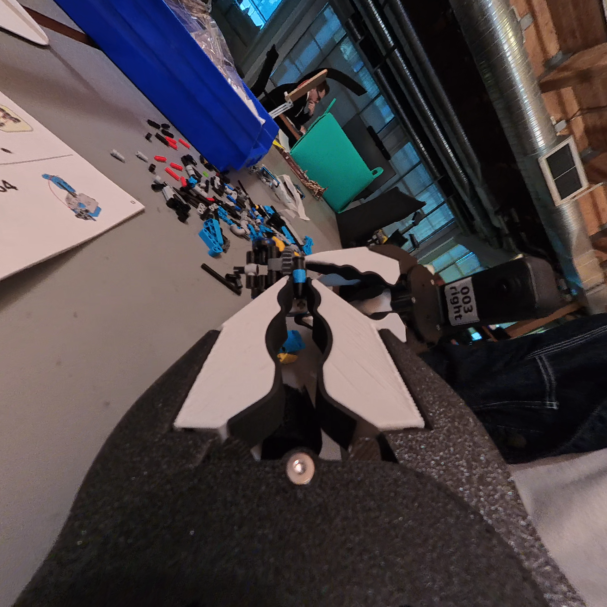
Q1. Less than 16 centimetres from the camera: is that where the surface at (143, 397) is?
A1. yes

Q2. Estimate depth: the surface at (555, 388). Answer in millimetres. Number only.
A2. 301

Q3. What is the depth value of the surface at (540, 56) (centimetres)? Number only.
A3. 290.5

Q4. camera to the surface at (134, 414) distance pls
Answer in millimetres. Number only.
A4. 65

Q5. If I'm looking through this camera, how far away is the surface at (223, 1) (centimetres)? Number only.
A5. 441.3

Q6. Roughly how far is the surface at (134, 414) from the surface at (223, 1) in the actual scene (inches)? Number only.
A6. 273.8

